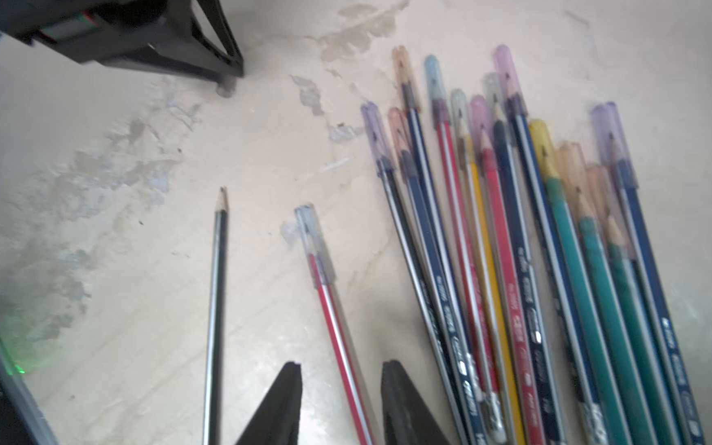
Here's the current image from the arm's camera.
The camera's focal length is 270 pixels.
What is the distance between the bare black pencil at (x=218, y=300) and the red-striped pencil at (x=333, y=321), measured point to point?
7.2 centimeters.
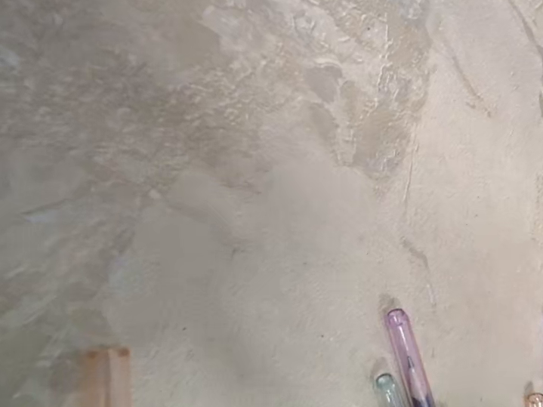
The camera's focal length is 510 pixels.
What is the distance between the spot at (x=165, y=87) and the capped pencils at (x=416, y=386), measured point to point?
12.5 centimeters.
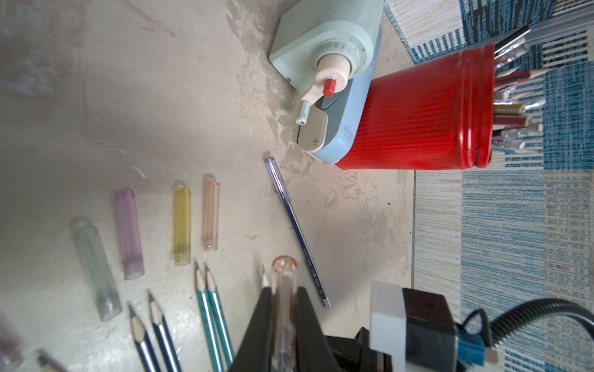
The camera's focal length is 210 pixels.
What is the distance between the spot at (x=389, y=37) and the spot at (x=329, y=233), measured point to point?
42.0 centimeters.
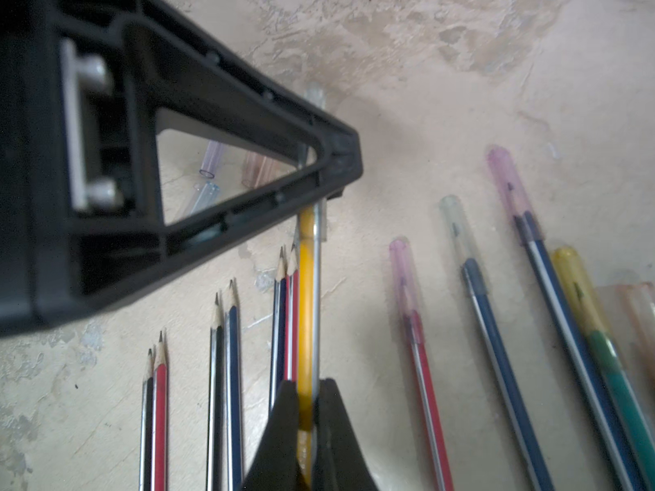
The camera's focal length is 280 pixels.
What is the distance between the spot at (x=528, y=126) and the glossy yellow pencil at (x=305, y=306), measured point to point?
15.1 centimeters.
